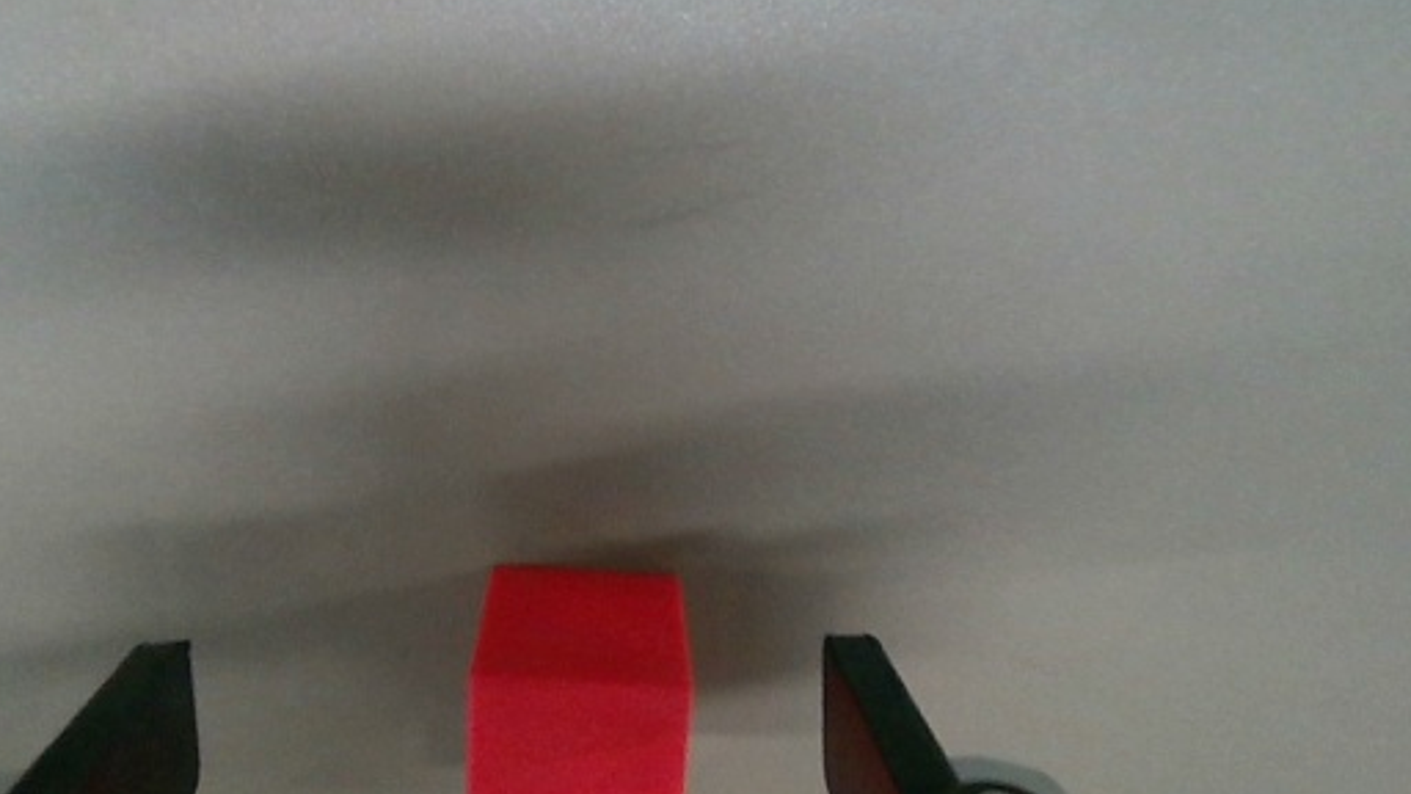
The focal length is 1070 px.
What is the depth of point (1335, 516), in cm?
18.9
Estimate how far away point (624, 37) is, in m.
0.170
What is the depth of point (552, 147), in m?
0.175
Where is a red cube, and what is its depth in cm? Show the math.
Position in the image: (582, 685)
Endpoints: (468, 710), (689, 724)
Apparent span = sqrt((689 - 468)^2 + (724 - 710)^2) = 221 px
True span ≈ 3.4 cm
Distance = focal length * true span / apparent span = 1070 * 3.4 / 221 = 16.5 cm
